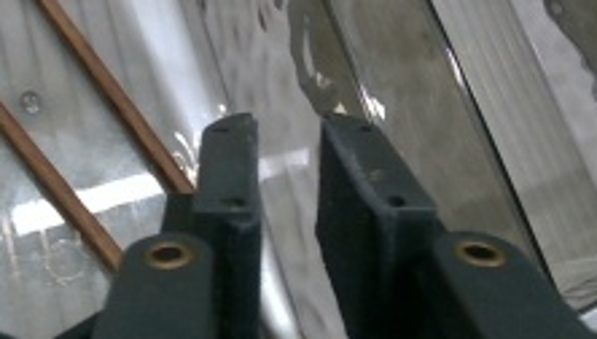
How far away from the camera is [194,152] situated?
214mm

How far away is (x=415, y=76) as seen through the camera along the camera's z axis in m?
0.195

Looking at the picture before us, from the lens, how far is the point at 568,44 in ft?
1.016

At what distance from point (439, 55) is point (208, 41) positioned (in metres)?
0.092

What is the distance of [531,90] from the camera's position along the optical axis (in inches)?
12.46

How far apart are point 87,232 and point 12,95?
0.175ft

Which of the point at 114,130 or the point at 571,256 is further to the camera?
the point at 571,256

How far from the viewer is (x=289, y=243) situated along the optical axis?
208 millimetres

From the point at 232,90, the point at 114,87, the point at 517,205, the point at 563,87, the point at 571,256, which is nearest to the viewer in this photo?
the point at 517,205

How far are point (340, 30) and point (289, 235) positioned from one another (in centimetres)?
7.7

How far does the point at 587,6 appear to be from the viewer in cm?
29.7

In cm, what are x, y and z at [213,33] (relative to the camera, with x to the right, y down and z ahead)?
(-3.4, -5.4, 22.6)

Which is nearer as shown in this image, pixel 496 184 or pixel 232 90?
pixel 496 184

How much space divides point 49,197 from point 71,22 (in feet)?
0.211

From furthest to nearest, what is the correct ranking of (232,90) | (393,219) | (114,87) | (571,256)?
(571,256) → (232,90) → (114,87) → (393,219)

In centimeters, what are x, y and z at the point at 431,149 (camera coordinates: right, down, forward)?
(4.3, -0.7, 19.6)

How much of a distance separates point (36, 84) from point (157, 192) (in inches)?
2.20

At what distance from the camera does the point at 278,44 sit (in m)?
0.191

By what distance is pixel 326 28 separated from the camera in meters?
0.168

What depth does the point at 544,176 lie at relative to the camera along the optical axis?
0.301 meters

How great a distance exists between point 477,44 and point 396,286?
25.6 cm

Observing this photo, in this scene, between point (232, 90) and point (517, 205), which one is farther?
point (232, 90)

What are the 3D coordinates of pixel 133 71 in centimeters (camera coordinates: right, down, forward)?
(-6.2, -3.6, 21.0)
